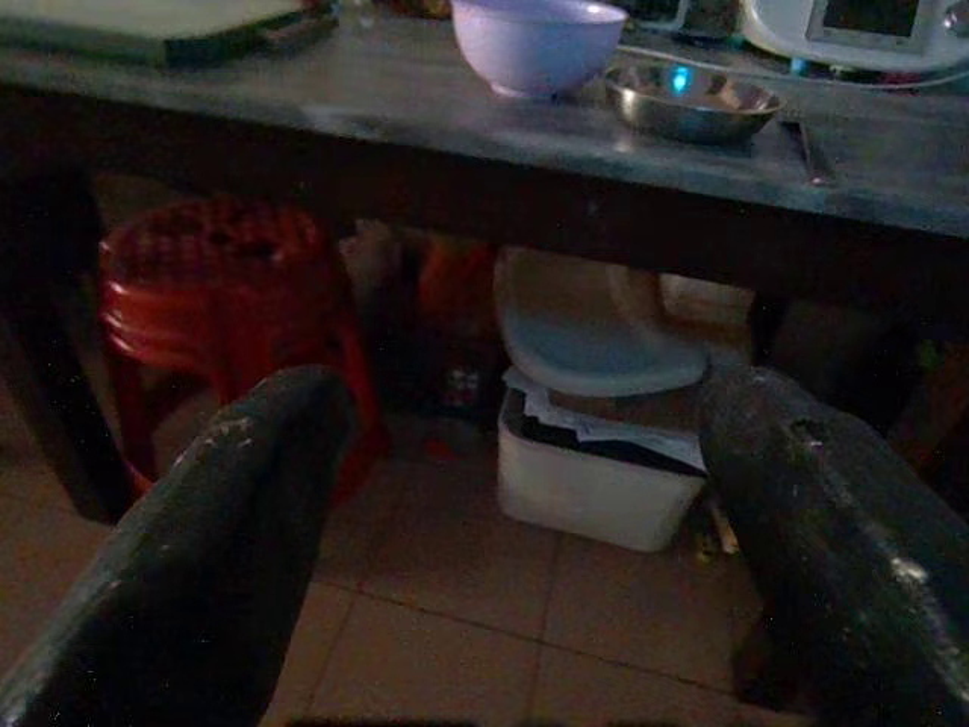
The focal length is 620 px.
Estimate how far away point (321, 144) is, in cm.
44.1
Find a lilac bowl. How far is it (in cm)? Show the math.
Position in the image: (536, 49)
Edges: (461, 49), (613, 49)
Apparent size = 613 − 461 = 152 px
True size ≈ 11.4 cm
Depth = focal length × true size ÷ apparent size = 620 × 11.4 ÷ 152 = 46.5 cm
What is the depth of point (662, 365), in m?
0.860
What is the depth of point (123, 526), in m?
0.062
